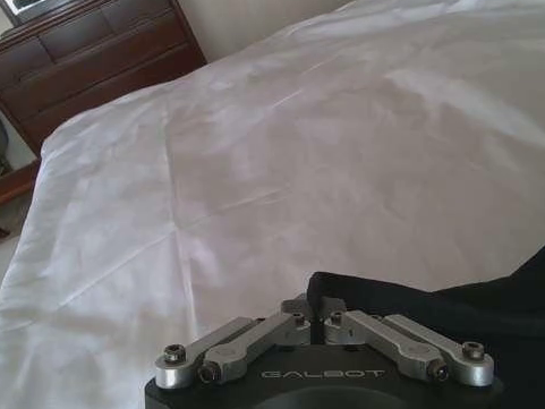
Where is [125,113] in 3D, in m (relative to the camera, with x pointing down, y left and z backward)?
(-0.223, 0.362, -1.107)

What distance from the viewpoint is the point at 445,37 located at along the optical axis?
0.728m

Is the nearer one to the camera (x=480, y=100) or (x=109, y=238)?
(x=480, y=100)

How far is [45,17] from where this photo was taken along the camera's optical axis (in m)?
2.360

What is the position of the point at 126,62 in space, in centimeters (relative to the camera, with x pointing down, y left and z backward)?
(-80.8, 83.3, -256.4)

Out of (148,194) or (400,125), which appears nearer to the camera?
(400,125)

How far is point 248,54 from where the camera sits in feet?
3.875

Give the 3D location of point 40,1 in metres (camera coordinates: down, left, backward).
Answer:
(-1.208, 1.382, -2.677)

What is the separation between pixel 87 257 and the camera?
61.1cm

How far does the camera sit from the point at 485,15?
0.784m

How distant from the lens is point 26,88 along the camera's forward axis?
2477 millimetres

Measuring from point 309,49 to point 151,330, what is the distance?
0.787m

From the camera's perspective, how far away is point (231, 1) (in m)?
3.013

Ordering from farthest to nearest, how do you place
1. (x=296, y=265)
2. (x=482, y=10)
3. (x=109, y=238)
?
(x=482, y=10) > (x=109, y=238) > (x=296, y=265)

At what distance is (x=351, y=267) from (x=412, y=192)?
11.5cm

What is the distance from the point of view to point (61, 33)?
240.7 centimetres

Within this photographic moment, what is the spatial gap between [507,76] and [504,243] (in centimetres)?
29.7

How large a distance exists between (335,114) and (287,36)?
0.642 m

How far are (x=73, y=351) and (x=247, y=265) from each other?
0.199 m

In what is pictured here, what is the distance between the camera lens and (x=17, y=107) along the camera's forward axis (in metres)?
2.505

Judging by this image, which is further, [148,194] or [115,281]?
[148,194]

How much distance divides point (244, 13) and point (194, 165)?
2.680 meters

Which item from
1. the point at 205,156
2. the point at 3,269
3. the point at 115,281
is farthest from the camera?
the point at 3,269
